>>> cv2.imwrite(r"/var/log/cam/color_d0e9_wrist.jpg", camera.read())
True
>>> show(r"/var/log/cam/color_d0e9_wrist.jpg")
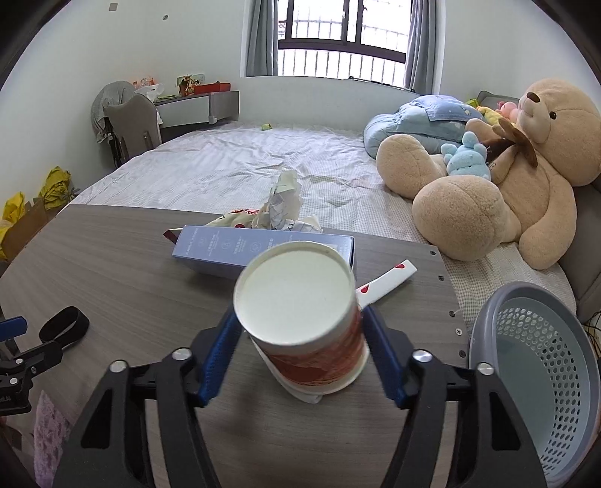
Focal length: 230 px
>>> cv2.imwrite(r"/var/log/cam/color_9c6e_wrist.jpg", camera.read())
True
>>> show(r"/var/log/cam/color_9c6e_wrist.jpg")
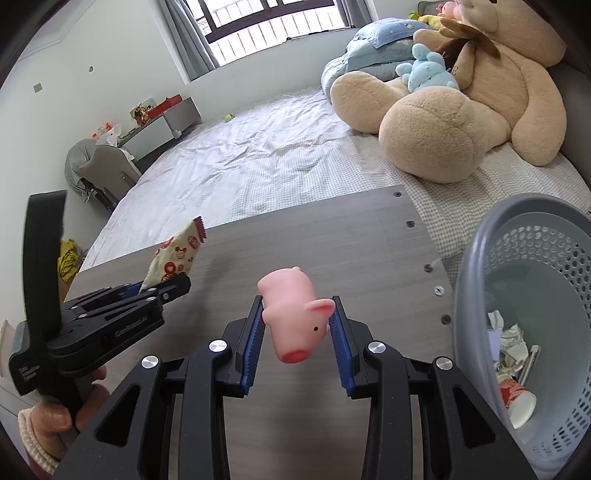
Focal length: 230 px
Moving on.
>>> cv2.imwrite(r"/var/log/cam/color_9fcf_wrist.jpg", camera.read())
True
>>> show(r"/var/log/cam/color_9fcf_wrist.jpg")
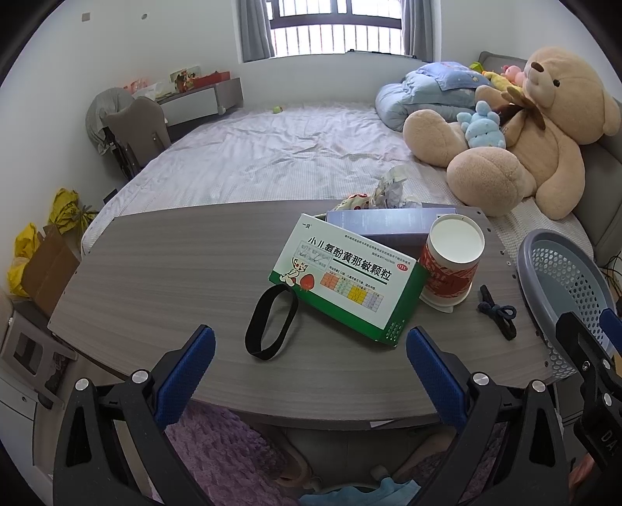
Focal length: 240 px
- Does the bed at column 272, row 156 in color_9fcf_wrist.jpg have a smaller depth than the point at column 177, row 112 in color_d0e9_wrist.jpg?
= Yes
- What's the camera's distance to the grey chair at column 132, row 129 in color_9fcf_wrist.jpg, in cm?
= 97.8
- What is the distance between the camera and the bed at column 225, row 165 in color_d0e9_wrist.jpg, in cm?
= 73.3
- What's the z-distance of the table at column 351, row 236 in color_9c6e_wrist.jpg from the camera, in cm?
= 20.8
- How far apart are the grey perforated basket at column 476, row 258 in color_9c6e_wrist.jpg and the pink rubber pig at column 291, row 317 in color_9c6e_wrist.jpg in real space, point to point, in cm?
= 13.5
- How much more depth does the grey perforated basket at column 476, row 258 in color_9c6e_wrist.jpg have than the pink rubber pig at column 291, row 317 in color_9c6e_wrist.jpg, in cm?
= 3.0
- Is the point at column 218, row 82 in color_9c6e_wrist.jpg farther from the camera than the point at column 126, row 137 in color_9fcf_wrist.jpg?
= Yes
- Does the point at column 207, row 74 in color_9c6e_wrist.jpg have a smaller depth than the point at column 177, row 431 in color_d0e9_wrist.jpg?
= No
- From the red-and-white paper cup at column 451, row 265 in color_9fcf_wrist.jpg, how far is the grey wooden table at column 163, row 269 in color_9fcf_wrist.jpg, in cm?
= 35.3
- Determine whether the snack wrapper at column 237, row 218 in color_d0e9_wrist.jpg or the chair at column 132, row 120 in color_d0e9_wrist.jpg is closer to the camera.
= snack wrapper
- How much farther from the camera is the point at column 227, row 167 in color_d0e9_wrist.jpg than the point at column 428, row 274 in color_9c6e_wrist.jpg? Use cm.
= 56.3
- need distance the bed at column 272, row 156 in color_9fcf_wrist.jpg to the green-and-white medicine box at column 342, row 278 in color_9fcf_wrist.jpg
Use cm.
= 68.1
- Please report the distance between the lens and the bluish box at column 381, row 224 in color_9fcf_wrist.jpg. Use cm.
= 24.9
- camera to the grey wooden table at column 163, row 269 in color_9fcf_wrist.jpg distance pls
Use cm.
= 29.8
